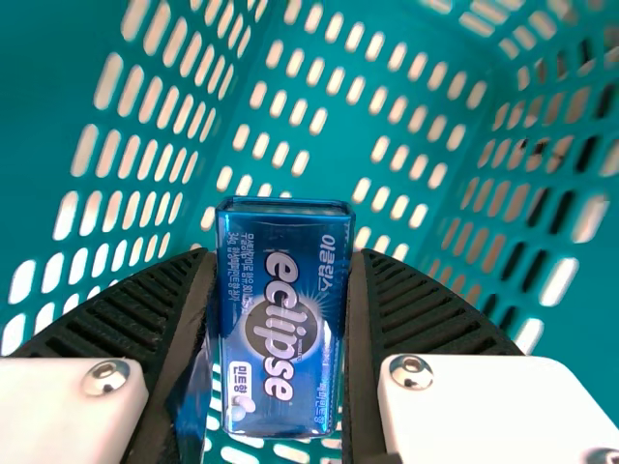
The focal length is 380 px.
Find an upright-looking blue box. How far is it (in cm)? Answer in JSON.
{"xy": [284, 250], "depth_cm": 10.9}
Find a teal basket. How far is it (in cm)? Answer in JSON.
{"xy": [456, 118], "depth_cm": 31.0}
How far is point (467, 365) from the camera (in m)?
0.07
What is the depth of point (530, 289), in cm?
19.4
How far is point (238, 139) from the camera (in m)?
0.32
